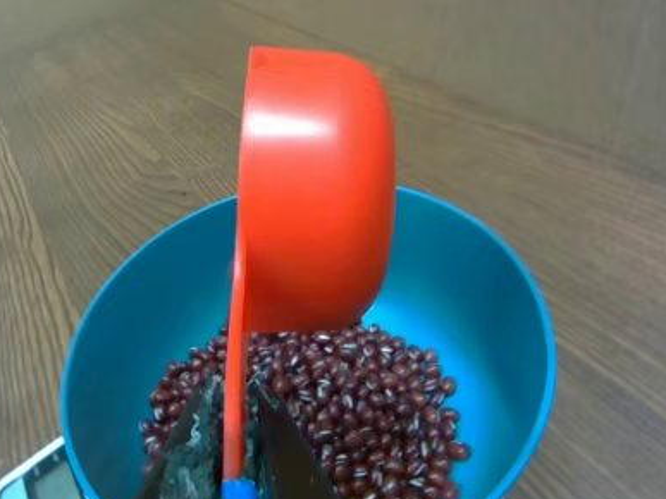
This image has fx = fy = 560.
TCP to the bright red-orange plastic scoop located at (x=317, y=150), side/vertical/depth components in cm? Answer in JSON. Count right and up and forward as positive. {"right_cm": 1.1, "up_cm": 4.1, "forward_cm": 1.7}
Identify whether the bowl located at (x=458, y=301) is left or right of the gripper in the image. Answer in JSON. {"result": "right"}
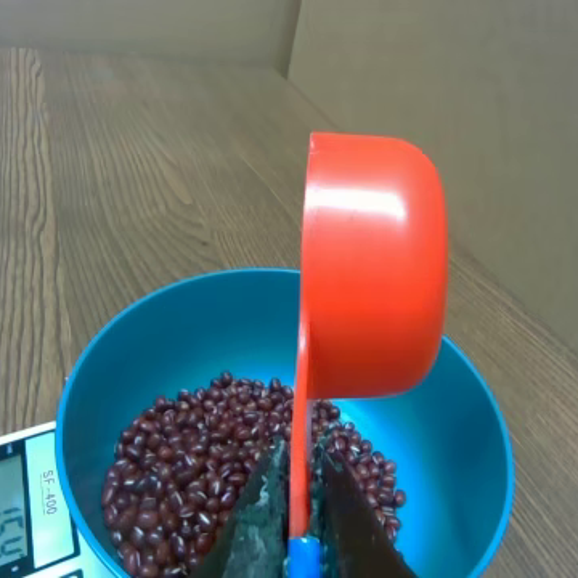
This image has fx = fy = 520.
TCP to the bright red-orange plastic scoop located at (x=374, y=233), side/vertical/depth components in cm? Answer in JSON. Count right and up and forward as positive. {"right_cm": 1.1, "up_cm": 4.1, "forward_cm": 1.8}
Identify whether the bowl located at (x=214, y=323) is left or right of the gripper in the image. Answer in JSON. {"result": "left"}
